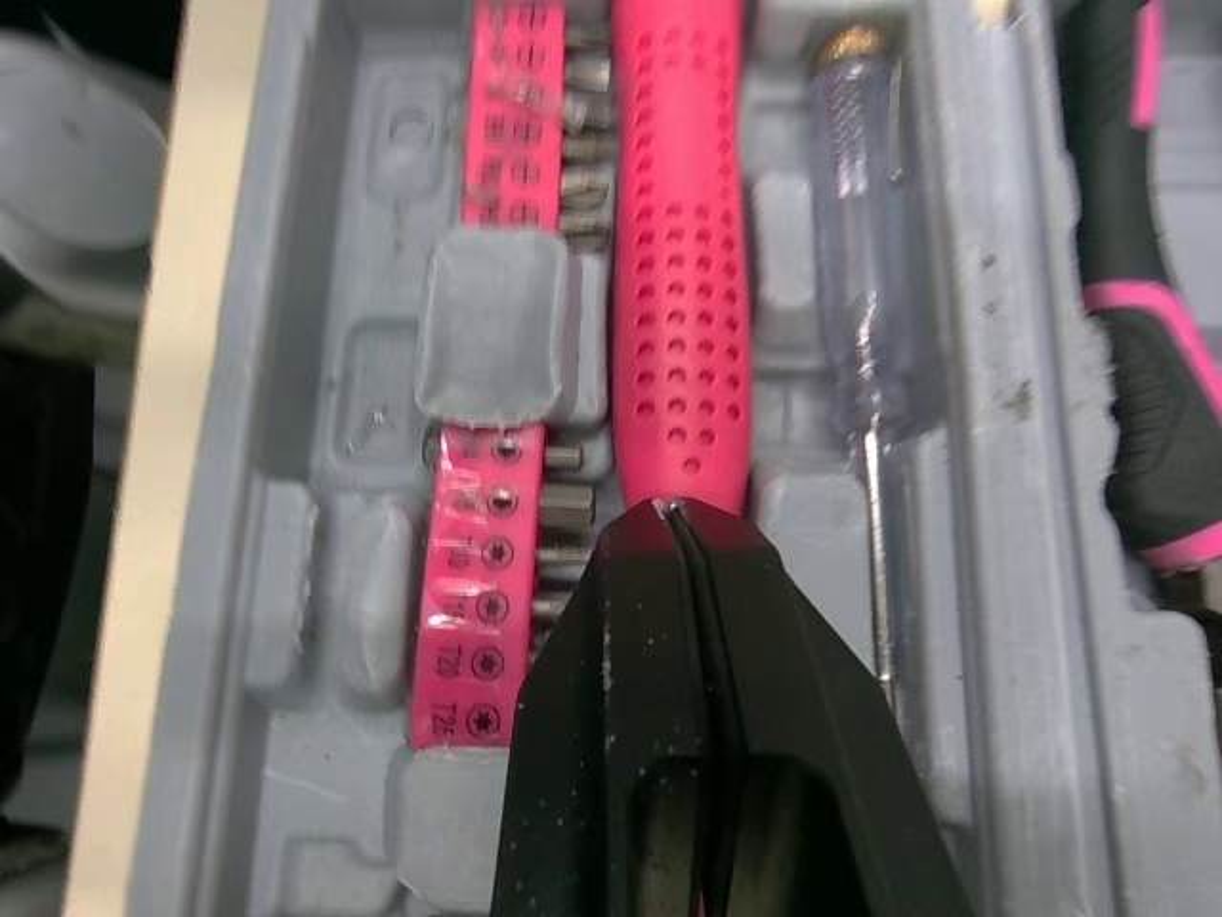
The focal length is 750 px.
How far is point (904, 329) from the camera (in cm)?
11.5
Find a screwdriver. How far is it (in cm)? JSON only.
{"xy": [854, 270], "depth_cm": 11.9}
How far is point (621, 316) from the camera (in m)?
0.115
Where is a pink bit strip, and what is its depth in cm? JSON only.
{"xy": [485, 553], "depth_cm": 10.6}
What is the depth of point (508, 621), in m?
0.104
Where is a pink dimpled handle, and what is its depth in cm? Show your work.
Location: (684, 285)
Edge pixels: (615, 257), (745, 257)
Apparent span = 745 - 615 = 130 px
Physical span ≈ 2.0 cm
Depth = focal length * physical span / apparent span = 750 * 2.0 / 130 = 11.5 cm
